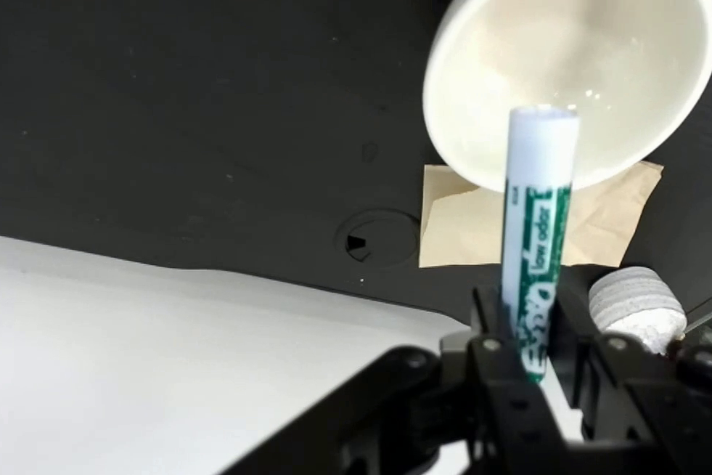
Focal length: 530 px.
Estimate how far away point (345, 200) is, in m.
0.378
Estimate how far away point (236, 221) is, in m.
0.383
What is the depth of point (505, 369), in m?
0.114
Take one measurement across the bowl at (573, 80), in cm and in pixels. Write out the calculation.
Physical size ≈ 13.3 cm
Opposite edges: (422, 96), (700, 96)
Apparent size = 700 − 422 = 278 px
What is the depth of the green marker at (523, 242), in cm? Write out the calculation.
Physical size ≈ 1.6 cm
Opposite edges: (502, 240), (563, 247)
Apparent size = √((563 − 502)² + (247 − 240)²) = 61 px
Distance from the camera = focal length × physical size / apparent size = 530 × 1.6 / 61 = 13.9 cm
